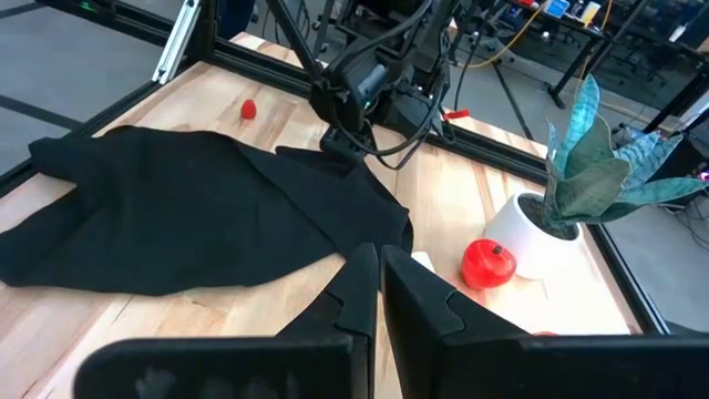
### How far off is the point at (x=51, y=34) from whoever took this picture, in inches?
about 80.6 inches

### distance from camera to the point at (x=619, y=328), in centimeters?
about 45.3 centimeters

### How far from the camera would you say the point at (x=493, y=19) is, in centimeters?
about 394.3 centimeters

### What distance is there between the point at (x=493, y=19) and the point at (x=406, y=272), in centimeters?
about 460.4 centimeters

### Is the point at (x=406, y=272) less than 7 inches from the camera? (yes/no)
yes

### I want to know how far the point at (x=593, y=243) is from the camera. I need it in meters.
about 0.583 meters

